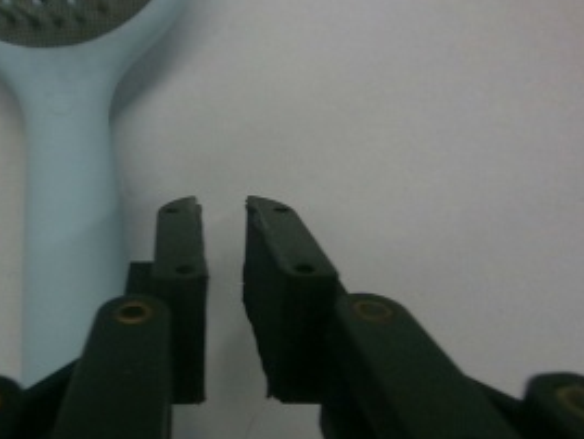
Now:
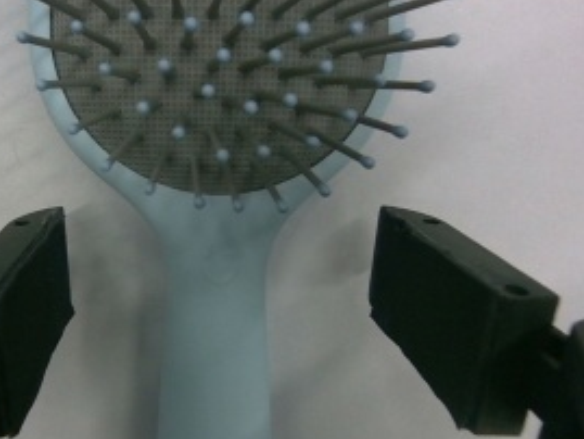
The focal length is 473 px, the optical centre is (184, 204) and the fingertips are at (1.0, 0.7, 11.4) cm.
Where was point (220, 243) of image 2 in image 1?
[59, 83]
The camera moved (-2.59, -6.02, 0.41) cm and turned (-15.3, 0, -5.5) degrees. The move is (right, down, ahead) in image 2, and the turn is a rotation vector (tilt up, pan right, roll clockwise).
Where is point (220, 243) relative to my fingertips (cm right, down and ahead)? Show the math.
In image 1: (59, 83)
Lens distortion: small
Without the rotation = (59, 83) rotated by (15.3, 0, 5.5) degrees = (64, -79)
Parallax in y = -79 − 243 = -322 px
Pixels from centre = -79 − 204 = -283 px
Depth = (focal length × move down − pixels from centre × move ahead) ÷ parallax = (473 × (-6.02) − (-283) × 0.41) ÷ (-322) = (-2847.46 − (-116.03)) ÷ (-322) = -2731.43 ÷ (-322) = 8.5 cm
Right of the camera = (x − centre x) × depth ÷ focal length = (220 − 184) × 8.5 ÷ 473 = 0.6 cm
Down from the camera = (y − centre y) × depth ÷ focal length = (243 − 204) × 8.5 ÷ 473 = 0.7 cm
From the fingertips = (right, down, depth) − fingertips = (0.6, 0.7, 8.5) − (1.0, 0.7, 11.4) = (-0.4, 0.0, -2.9) cm
Between the fingers? maybe
